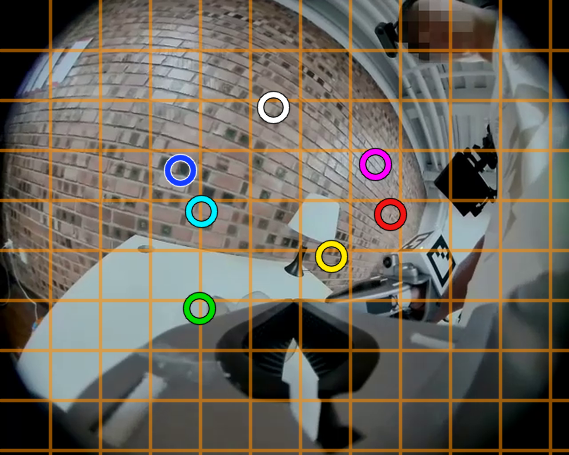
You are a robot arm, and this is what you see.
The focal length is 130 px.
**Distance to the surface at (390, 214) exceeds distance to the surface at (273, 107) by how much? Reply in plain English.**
Just about 66.2 centimetres.

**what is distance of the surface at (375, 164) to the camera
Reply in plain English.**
Estimated at 82.4 centimetres.

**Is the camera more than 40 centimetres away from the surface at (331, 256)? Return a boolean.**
True

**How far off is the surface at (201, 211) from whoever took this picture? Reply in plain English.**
It's about 45.1 centimetres away.

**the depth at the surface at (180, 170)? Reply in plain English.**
Close to 37.5 centimetres.

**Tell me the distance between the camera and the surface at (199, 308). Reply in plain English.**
The camera is 24.1 centimetres from the surface at (199, 308).

